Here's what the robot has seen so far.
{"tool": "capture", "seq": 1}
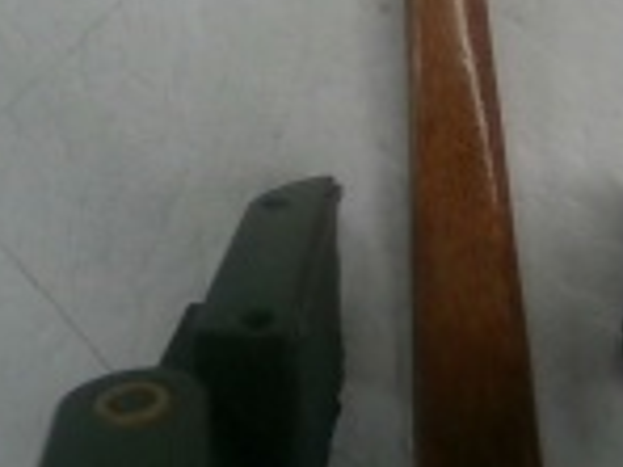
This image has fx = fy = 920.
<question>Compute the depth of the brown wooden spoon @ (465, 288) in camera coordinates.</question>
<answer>9.7cm</answer>
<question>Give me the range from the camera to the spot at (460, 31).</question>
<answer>10.3cm</answer>
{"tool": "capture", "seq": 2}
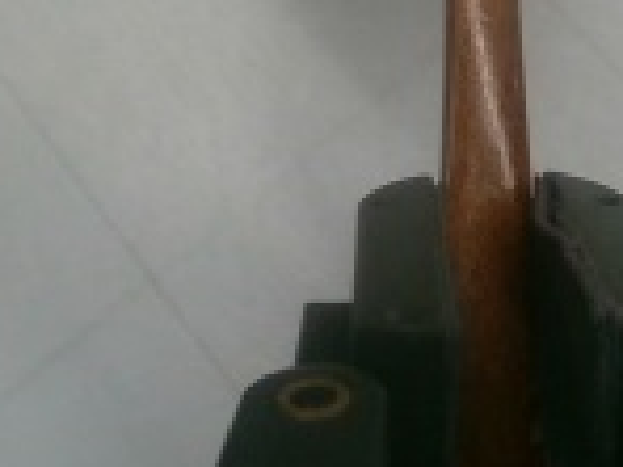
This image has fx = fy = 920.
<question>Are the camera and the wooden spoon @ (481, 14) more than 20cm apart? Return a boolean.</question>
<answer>False</answer>
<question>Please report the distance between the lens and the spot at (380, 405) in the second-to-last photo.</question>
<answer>11.4cm</answer>
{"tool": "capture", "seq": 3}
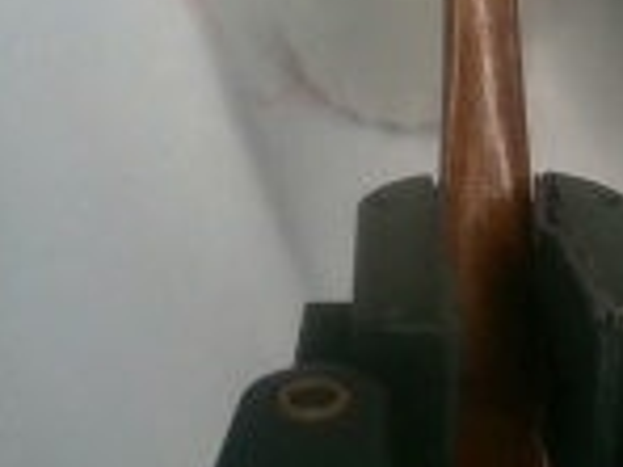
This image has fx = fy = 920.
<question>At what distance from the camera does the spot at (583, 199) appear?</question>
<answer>9.4cm</answer>
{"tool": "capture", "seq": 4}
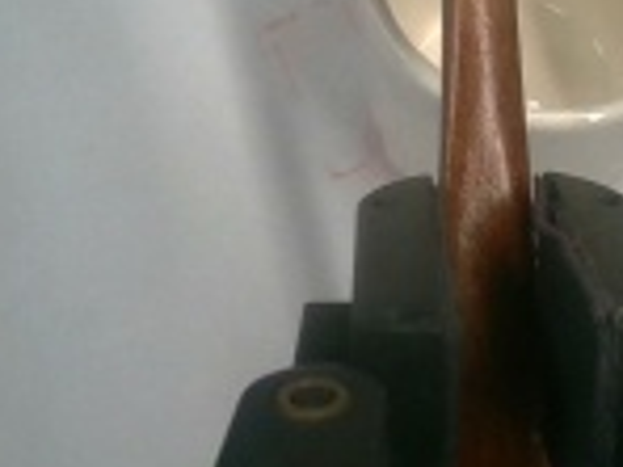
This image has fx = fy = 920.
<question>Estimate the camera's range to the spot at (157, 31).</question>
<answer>22.6cm</answer>
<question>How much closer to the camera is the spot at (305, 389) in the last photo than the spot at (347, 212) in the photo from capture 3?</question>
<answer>14.9cm</answer>
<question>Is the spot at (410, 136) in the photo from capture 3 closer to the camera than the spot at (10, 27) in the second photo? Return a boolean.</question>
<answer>False</answer>
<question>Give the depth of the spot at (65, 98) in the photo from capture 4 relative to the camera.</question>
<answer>22.4cm</answer>
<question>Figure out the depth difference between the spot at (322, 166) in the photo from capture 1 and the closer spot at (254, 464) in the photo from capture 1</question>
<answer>4.1cm</answer>
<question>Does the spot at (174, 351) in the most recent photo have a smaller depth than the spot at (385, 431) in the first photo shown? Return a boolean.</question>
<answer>False</answer>
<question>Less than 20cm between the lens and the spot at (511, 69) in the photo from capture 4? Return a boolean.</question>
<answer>True</answer>
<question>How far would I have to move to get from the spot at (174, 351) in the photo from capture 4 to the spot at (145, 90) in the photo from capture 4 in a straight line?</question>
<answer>6.3cm</answer>
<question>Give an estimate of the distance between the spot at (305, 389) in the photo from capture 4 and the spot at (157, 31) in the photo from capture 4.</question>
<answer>16.9cm</answer>
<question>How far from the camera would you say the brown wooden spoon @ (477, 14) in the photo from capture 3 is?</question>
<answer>10.1cm</answer>
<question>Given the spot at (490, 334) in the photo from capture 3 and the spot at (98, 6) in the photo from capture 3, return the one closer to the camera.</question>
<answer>The spot at (490, 334) in the photo from capture 3</answer>
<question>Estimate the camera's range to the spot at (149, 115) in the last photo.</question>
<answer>22.1cm</answer>
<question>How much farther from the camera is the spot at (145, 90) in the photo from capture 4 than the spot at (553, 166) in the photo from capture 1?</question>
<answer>11.2cm</answer>
